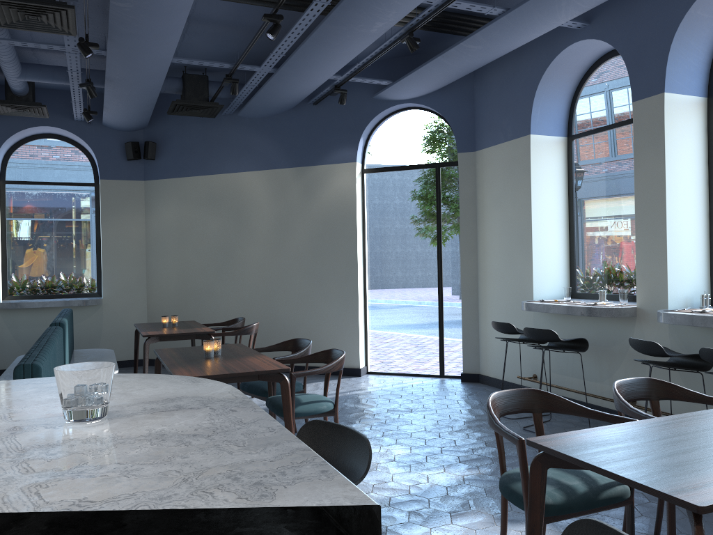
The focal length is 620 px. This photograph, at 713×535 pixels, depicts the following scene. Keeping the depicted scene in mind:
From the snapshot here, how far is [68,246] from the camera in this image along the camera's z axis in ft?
29.6

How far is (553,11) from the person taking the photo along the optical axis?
4.94m

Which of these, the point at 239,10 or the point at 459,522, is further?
the point at 239,10

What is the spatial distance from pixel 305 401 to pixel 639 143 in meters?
3.37

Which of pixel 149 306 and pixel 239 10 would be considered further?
pixel 149 306

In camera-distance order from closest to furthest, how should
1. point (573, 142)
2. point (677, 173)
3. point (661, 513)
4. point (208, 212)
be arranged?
point (661, 513), point (677, 173), point (573, 142), point (208, 212)

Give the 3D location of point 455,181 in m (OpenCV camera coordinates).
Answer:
(1.19, -1.04, 7.46)

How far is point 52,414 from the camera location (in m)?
1.25

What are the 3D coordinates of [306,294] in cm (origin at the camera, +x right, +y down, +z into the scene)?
(-65, 35, 800)

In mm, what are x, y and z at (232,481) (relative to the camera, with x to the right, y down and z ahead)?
(-168, 288, 834)

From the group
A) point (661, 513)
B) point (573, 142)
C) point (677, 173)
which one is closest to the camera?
point (661, 513)

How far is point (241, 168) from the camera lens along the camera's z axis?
27.4ft

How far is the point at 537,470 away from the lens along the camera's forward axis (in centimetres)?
219

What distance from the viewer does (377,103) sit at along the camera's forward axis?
760 cm

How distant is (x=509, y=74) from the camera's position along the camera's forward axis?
6.55 metres

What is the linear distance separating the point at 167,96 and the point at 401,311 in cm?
454

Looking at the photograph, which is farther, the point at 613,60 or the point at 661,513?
the point at 613,60

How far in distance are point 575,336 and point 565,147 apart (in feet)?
6.66

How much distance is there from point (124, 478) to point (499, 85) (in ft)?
21.5

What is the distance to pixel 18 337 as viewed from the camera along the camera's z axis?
832 centimetres

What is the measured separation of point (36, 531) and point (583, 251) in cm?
610

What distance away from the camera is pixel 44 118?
8454mm

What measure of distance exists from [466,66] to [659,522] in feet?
15.1
